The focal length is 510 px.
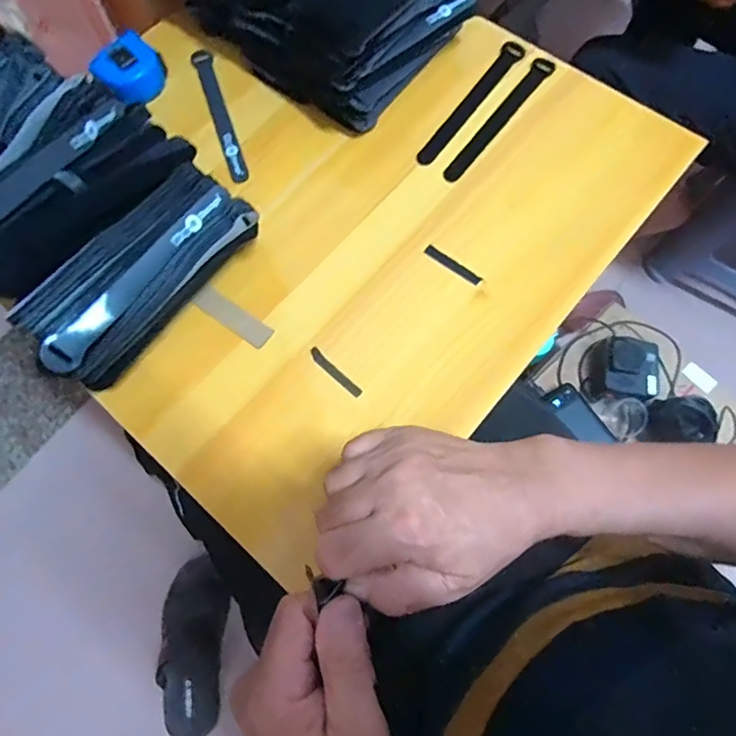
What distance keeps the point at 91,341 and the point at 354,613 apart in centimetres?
28.9

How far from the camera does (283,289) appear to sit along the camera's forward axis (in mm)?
635

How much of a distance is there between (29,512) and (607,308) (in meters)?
1.04

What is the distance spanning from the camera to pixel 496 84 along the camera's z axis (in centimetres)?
57.3

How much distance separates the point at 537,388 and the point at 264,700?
574 millimetres

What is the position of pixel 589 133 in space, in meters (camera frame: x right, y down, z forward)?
(0.236, -0.250, 0.546)

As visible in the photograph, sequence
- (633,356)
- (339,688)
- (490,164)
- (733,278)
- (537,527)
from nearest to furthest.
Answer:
1. (339,688)
2. (537,527)
3. (490,164)
4. (633,356)
5. (733,278)

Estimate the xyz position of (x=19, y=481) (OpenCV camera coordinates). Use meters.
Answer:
(-0.641, 0.208, 0.938)

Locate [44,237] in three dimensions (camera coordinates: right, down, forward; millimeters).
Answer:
(-253, -102, 399)

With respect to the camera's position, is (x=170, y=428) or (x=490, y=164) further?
(x=490, y=164)

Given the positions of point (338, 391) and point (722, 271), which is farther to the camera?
point (722, 271)

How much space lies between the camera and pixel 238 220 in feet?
1.42

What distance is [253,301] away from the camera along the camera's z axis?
0.62m

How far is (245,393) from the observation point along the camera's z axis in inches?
18.03

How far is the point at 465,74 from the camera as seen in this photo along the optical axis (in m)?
0.57

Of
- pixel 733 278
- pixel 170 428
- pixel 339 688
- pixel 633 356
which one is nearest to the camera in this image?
pixel 339 688

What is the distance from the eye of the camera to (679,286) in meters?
1.03

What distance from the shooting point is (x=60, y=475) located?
971 millimetres

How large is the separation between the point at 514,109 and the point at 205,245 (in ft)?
1.22

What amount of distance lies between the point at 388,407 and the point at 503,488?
186 millimetres

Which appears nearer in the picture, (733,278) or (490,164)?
(490,164)

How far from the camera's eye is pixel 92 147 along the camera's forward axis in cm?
43.3

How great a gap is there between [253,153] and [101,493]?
2.334 ft
